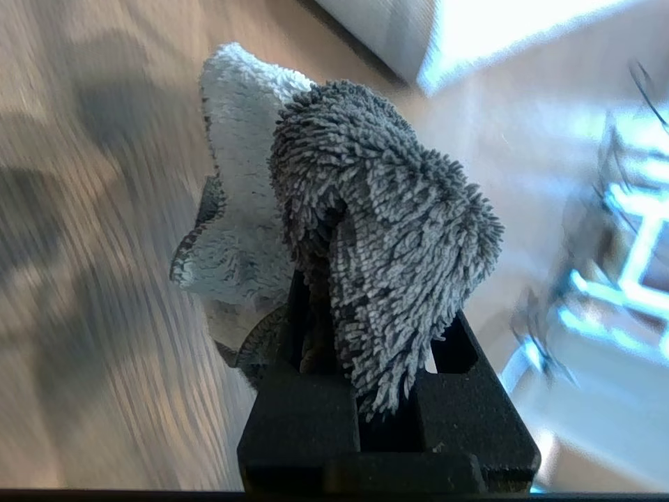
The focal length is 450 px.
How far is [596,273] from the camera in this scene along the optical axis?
1328mm

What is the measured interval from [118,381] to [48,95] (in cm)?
19.9

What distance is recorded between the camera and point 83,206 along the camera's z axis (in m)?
0.26

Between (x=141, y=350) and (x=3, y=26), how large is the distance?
0.22m

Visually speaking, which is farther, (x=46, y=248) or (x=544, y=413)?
(x=544, y=413)

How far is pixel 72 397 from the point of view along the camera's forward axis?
0.30m

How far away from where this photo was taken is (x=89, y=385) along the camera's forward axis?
30.4 centimetres

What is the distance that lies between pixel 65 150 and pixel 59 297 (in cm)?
9.2

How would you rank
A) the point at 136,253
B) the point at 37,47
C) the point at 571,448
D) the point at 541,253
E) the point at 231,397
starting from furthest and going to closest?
the point at 571,448
the point at 541,253
the point at 231,397
the point at 136,253
the point at 37,47

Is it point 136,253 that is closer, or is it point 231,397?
point 136,253

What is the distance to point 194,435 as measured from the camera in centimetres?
39.1

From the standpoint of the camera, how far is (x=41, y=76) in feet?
0.70

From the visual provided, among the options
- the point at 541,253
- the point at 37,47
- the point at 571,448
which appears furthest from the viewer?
the point at 571,448

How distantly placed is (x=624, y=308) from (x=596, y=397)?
33.2cm

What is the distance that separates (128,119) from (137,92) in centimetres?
1.6

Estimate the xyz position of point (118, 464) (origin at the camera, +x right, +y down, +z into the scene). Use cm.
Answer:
(-16.7, 16.4, 34.2)

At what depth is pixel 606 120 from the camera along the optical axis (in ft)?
3.42

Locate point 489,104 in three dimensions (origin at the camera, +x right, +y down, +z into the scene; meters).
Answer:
(0.198, -0.187, 0.584)

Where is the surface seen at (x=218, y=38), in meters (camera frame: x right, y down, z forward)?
(-0.070, -0.128, 0.274)

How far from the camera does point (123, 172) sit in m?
0.26

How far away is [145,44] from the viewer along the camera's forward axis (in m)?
0.24

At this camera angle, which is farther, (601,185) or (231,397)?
(601,185)

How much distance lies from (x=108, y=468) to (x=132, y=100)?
10.63 inches
